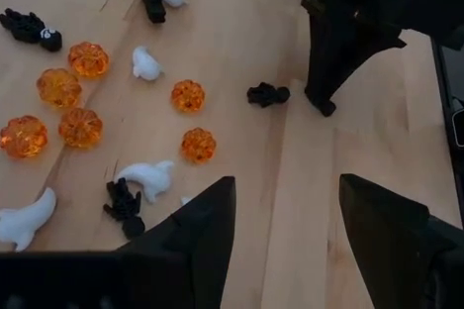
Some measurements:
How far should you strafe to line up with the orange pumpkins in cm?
Left 13 centimetres.
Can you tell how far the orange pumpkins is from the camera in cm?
19 centimetres.
